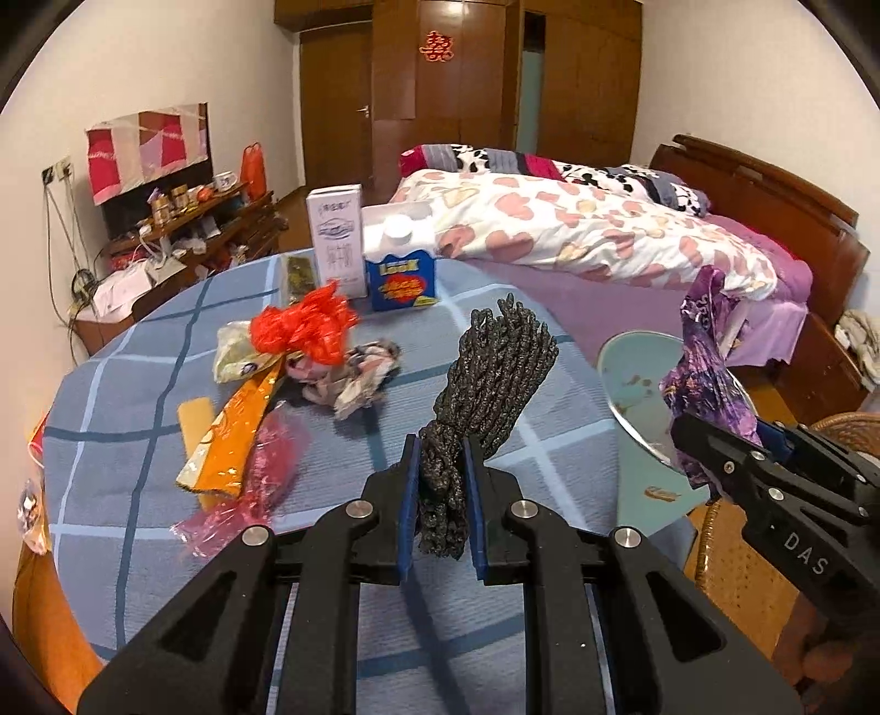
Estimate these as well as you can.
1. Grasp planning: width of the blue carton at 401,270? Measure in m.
0.068 meters
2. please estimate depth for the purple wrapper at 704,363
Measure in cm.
13.1 centimeters
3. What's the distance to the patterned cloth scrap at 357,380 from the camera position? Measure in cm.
24.0 centimeters
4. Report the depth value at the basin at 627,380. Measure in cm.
40.6 centimeters
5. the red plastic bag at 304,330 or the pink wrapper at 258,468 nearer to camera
the pink wrapper
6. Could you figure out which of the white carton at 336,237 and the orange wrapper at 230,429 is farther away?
the white carton
